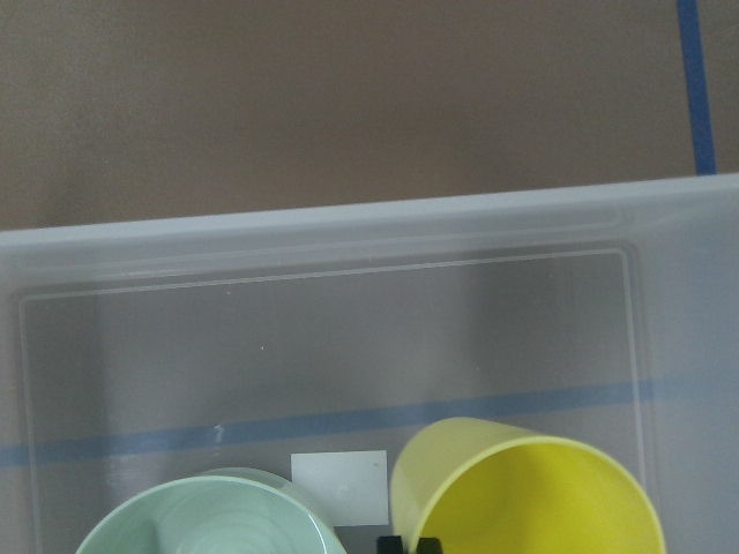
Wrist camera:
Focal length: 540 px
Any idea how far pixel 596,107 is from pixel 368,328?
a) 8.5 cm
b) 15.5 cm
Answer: b
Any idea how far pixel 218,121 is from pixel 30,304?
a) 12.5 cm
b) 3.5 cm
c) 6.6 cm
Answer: a
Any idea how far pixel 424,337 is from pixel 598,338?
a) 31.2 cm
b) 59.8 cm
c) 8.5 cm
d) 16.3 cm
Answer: c
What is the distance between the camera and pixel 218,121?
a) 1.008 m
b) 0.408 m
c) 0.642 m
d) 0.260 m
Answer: d
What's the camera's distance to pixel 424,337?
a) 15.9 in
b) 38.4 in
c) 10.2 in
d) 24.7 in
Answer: c
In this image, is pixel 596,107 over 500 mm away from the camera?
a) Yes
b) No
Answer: b
